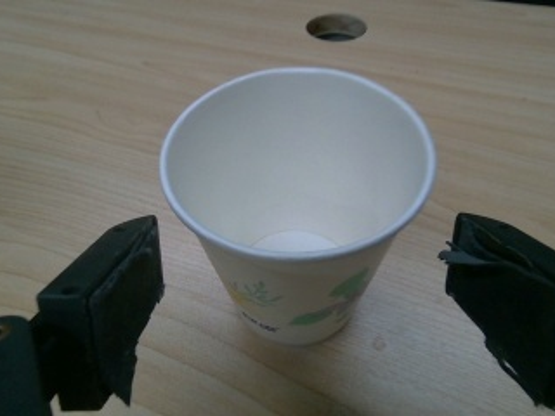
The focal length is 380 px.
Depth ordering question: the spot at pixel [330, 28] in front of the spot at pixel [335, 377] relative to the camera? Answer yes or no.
no
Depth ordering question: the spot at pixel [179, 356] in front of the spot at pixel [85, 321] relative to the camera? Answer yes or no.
no
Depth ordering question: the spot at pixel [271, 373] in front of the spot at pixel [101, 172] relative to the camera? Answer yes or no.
yes
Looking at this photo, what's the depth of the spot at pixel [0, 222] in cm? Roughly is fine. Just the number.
19
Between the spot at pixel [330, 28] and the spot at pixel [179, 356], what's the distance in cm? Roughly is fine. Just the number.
29
